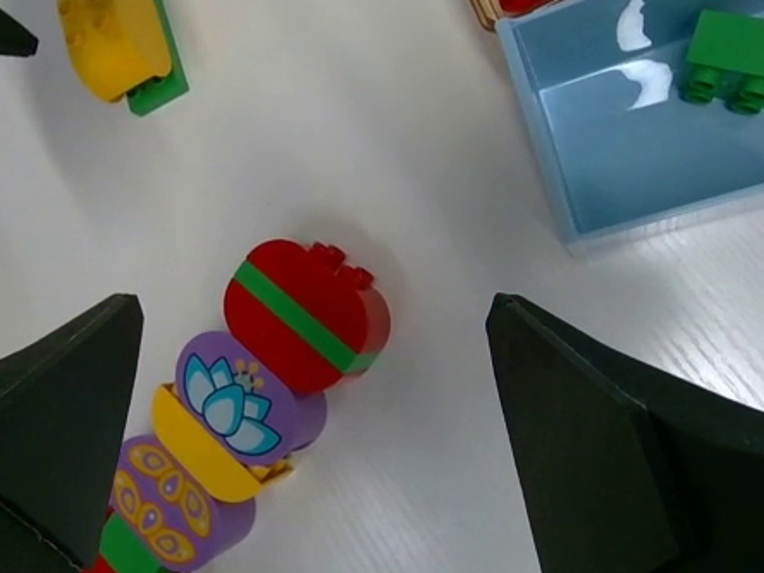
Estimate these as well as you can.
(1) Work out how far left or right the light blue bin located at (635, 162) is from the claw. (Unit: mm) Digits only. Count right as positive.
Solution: 122
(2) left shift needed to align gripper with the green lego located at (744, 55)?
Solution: Nope
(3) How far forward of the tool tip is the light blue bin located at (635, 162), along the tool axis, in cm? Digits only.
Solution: 10.2
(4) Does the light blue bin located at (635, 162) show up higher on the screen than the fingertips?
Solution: Yep
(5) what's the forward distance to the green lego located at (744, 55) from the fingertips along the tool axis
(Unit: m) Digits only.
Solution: 0.101
